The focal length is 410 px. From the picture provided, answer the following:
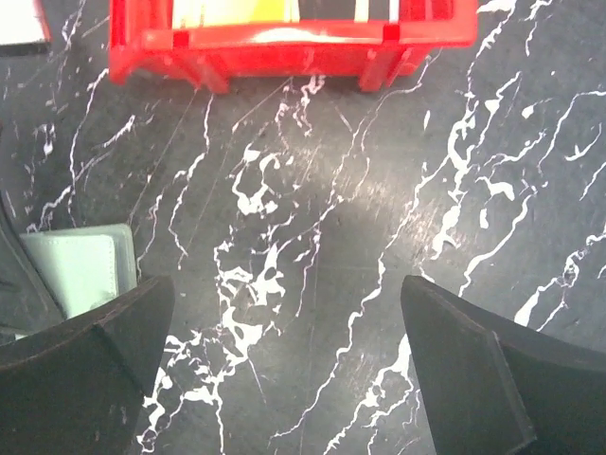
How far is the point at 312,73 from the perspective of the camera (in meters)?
0.244

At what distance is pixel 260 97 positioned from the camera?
0.251m

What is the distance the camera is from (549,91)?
24.5 cm

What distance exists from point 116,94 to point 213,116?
63mm

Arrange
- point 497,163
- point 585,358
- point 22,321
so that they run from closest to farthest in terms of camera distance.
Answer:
1. point 585,358
2. point 22,321
3. point 497,163

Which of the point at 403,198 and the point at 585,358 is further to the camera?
the point at 403,198

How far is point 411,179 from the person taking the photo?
25.1 cm

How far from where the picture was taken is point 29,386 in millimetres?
66

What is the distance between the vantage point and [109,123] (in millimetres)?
255

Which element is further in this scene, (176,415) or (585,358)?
(176,415)

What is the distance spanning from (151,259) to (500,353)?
0.732 ft

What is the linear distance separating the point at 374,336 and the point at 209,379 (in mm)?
110

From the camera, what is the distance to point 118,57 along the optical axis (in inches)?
8.05

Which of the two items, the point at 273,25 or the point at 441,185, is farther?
the point at 441,185

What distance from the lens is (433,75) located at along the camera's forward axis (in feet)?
0.810

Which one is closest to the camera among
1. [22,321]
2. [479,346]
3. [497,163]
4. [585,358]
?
[585,358]

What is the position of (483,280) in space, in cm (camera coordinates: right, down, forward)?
(11.0, 3.2, 25.3)

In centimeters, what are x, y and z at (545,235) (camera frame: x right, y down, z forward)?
(14.7, 0.5, 25.1)

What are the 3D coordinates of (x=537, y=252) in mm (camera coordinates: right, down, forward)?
(142, 15, 251)

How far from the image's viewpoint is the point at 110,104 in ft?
0.834

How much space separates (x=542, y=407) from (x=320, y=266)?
7.46 inches

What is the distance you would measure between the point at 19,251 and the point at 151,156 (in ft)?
0.298

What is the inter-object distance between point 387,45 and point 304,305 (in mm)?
155
